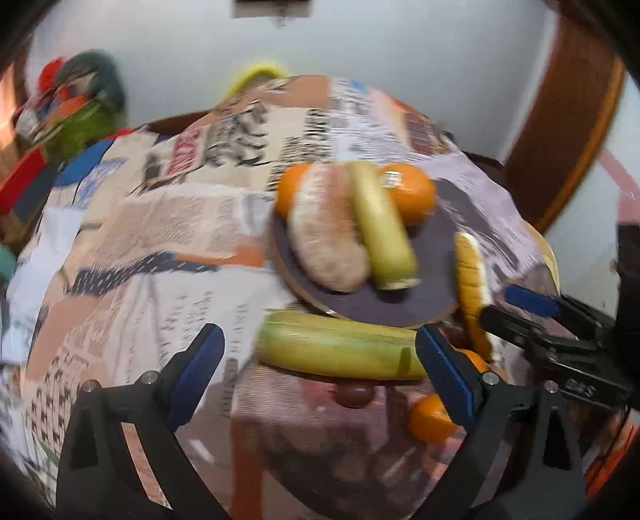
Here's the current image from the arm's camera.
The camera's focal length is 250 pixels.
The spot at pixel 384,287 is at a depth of 180 mm.
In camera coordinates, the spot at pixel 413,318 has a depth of 172 mm.
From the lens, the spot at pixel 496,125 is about 1494 mm away.
